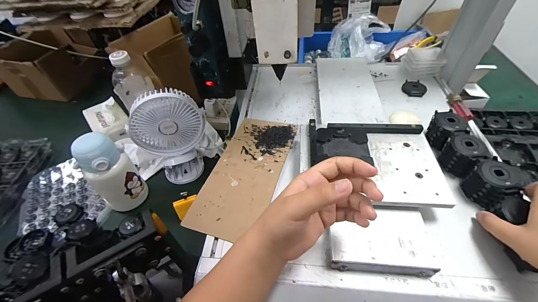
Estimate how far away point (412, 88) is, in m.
0.54
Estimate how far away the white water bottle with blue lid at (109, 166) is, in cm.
49.1
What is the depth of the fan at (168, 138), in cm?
54.6
